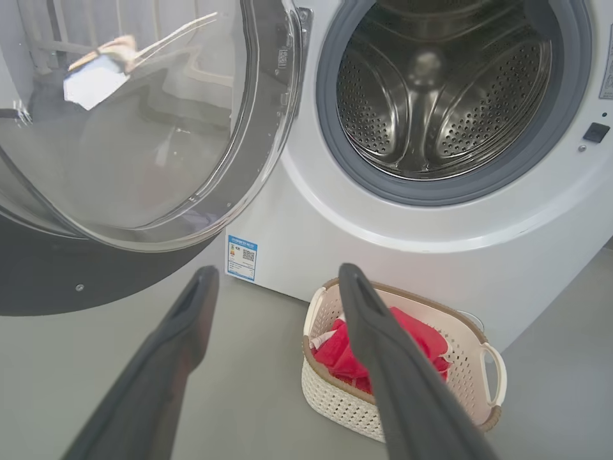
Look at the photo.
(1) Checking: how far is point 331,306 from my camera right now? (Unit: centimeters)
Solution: 57.3
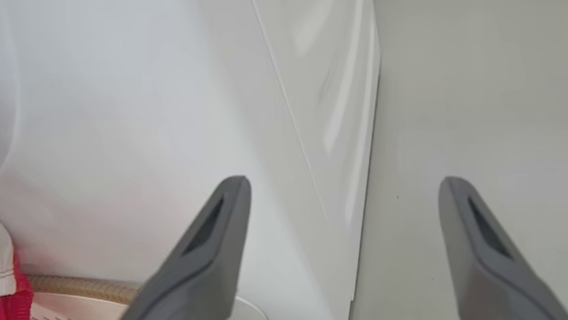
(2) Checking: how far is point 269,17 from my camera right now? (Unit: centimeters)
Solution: 25.2
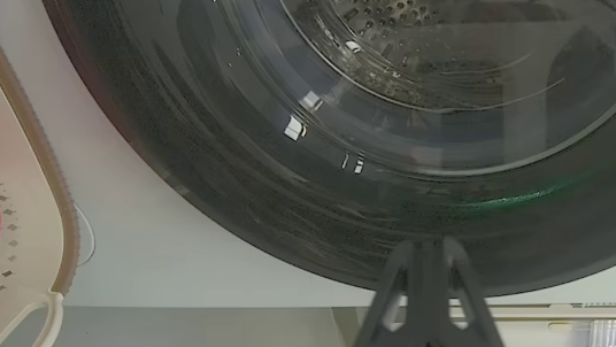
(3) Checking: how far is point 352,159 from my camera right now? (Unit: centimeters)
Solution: 41.5
